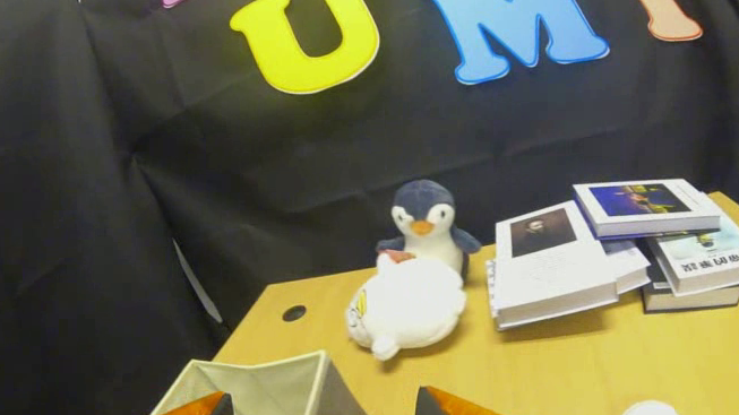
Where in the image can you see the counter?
(720,362)

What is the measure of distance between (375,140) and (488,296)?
0.446 m

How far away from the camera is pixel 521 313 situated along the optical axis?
430 mm

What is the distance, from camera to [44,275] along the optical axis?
599 mm

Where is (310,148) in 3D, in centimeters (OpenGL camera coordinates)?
(-13.2, 15.7, -83.8)

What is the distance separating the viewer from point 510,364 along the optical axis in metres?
0.415

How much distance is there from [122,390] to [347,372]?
0.677 meters

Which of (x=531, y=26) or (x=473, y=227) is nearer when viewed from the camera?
(x=531, y=26)

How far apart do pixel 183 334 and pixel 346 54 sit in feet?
3.136

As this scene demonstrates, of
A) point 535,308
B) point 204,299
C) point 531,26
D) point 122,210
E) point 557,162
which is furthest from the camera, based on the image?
point 204,299

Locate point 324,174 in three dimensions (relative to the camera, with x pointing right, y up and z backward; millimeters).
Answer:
(-103, 89, -855)

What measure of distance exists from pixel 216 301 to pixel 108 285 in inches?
14.95

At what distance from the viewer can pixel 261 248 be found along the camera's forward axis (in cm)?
95.7

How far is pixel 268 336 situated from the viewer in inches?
25.94

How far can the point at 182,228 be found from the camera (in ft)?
3.203

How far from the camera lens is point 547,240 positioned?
539 millimetres

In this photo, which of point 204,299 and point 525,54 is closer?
point 525,54

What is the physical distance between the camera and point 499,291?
0.468 metres
